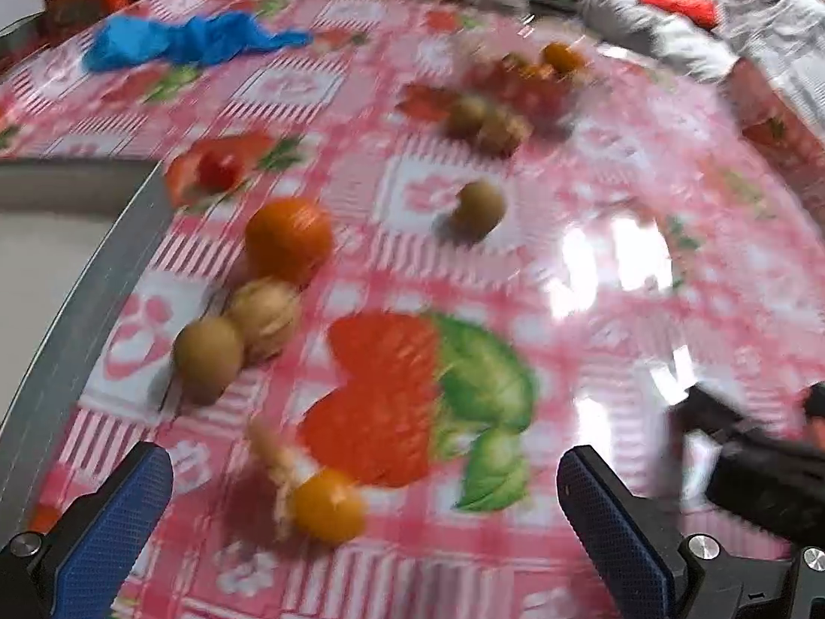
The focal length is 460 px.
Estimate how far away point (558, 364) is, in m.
0.18
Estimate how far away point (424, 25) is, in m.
0.46
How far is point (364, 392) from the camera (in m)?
0.17
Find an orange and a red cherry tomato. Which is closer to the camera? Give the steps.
Orange: pixel (288, 235), depth ≈ 17.2 cm
Red cherry tomato: pixel (217, 173), depth ≈ 23.3 cm
Comparison: 17.2 < 23.3
Answer: orange
